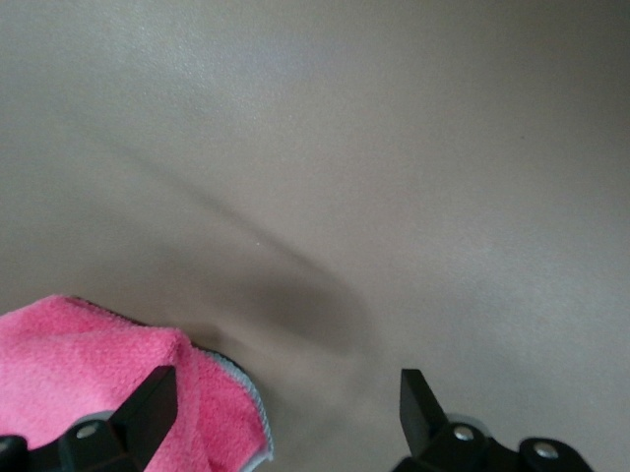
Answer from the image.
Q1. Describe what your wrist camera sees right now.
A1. A pink cloth with a light blue-grey edge sits at the lower left, partly behind one of your black gripper fingers. Your other finger is at the lower right. The rest of the view is a plain, greyish surface with soft shadows on it.

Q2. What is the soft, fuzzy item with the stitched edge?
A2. A cloth or small towel

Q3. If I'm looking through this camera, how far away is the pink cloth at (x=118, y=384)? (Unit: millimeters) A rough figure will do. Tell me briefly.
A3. Around 146 millimeters.

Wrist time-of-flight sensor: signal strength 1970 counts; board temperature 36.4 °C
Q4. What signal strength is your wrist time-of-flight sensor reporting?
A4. It is reporting a signal strength of 1970 counts.

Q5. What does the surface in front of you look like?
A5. Plain, smooth and greyish

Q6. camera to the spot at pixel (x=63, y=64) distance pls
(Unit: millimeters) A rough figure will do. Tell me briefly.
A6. Around 169 millimeters.

